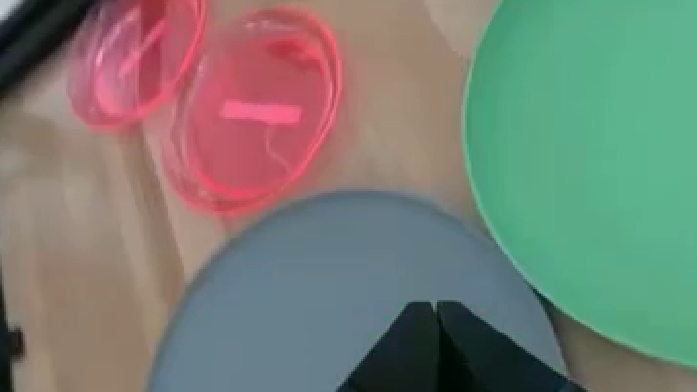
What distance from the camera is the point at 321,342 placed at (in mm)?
360

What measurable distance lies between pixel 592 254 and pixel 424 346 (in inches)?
8.81

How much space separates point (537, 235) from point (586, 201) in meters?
0.033

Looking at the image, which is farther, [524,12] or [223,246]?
[223,246]

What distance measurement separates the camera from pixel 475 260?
331mm

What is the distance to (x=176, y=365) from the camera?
1.321 feet

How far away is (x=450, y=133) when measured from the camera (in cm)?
36.5

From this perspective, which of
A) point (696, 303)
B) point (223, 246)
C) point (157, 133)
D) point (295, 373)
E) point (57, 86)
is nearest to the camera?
point (696, 303)

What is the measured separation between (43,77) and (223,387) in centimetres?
38.3

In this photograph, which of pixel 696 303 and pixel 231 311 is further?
pixel 231 311

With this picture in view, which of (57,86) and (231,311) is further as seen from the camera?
(57,86)

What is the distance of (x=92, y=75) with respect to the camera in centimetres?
55.4

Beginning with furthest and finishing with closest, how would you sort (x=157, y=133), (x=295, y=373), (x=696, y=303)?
1. (x=157, y=133)
2. (x=295, y=373)
3. (x=696, y=303)

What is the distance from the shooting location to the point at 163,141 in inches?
19.20

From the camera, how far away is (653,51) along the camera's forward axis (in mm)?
309

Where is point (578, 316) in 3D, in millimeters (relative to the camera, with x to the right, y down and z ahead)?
(97, 51, 261)

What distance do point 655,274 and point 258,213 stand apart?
0.799 ft

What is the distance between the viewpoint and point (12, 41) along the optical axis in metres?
0.623

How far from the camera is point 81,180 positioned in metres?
0.526

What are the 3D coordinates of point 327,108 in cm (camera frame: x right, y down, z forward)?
(-1.4, -5.6, 41.2)

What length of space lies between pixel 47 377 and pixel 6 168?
0.721 feet

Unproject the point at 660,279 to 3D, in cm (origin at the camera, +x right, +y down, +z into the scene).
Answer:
(13.6, 3.7, 26.9)

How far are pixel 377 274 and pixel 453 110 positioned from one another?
0.345 ft
